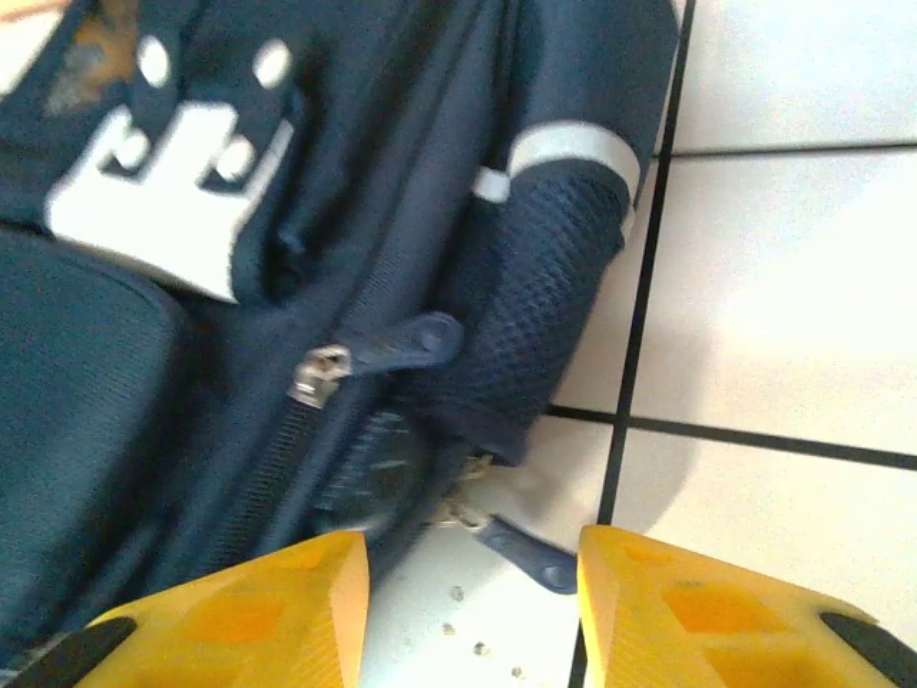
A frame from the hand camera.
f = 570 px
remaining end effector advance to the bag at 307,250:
8.4 cm
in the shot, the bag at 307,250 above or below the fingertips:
Above
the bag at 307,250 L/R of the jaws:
Left
